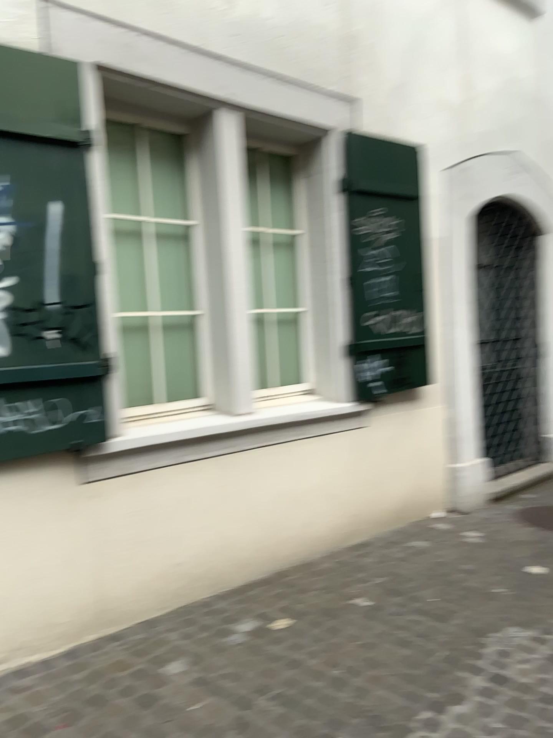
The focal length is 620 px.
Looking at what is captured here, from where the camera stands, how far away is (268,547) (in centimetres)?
345

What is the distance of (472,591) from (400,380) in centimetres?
142

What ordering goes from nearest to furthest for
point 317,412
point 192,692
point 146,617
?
1. point 192,692
2. point 146,617
3. point 317,412

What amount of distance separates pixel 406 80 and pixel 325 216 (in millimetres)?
1197

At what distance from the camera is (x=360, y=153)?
12.7 feet

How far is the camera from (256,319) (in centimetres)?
394

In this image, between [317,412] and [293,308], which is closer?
[317,412]

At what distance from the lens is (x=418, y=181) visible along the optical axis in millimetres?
4324

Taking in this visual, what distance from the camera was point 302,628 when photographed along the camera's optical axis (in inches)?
111

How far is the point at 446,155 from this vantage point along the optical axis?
14.7 ft

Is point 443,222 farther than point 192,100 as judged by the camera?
Yes

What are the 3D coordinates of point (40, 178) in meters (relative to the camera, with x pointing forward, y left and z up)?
(2.54, 0.97, 0.75)

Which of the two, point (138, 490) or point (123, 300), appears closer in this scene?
point (138, 490)

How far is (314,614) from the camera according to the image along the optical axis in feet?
9.66

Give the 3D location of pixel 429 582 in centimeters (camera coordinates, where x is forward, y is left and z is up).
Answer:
(330, -83, -119)

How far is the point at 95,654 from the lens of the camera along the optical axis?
2.58 meters

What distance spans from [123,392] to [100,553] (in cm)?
86

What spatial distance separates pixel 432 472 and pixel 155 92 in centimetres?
314

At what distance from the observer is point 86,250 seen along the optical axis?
2.66 m

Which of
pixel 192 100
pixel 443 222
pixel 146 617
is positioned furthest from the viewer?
pixel 443 222

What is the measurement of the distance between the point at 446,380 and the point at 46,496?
3029mm

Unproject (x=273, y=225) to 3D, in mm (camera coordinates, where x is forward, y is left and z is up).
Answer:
(3943, 11, 870)

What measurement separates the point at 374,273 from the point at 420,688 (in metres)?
2.42
